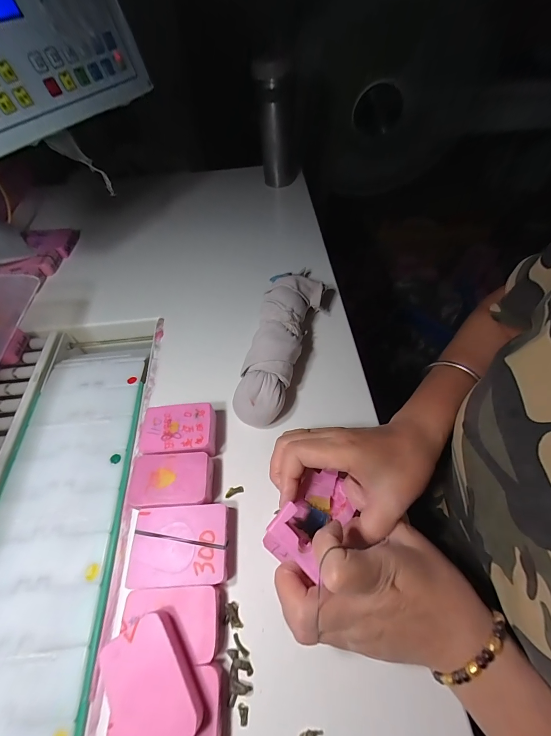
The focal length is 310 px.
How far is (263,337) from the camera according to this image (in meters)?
0.331

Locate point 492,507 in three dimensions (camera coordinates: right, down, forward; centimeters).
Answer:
(15.0, 9.6, 21.2)

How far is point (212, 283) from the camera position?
87.5 centimetres

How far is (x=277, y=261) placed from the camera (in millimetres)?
818

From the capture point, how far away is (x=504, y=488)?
20.7cm

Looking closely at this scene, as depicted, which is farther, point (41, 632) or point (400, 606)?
point (41, 632)

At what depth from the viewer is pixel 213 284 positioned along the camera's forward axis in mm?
878

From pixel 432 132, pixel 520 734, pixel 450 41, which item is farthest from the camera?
pixel 432 132

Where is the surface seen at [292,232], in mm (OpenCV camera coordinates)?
(41, -323, 734)

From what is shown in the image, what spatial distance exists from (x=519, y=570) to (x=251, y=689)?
0.660 feet

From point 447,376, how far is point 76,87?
0.468m

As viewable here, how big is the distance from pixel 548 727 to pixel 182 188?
868mm

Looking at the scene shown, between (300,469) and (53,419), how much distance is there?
0.915 ft

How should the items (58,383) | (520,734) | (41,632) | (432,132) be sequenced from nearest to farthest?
1. (520,734)
2. (41,632)
3. (58,383)
4. (432,132)

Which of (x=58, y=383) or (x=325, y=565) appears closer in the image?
(x=325, y=565)

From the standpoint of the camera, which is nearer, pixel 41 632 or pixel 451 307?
pixel 41 632

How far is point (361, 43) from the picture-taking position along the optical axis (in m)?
0.521

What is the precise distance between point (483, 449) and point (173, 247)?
0.787 metres

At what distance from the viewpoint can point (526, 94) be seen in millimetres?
935

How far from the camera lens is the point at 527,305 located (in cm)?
26.6

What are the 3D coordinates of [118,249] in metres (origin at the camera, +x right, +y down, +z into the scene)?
(-0.393, -0.297, 0.772)

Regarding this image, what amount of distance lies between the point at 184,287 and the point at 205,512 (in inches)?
28.62

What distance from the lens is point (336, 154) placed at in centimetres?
80.0
